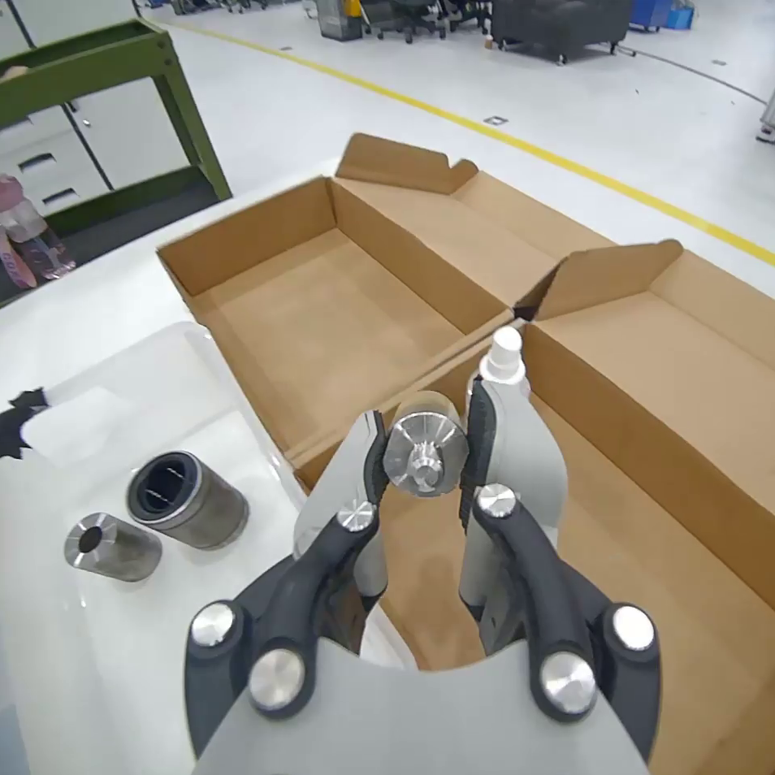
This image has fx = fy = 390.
Q1. To centre the white cap near <505, 352> in the next shot, should the wrist yaw right or left? Format: JSON
A1. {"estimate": "right"}

Q2. Would moving the short silver metal cylinder near <195, 501> a bit to the right, as the camera sees it, bring it sideways closer to the white cap near <505, 352>? Format: JSON
A2. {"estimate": "yes"}

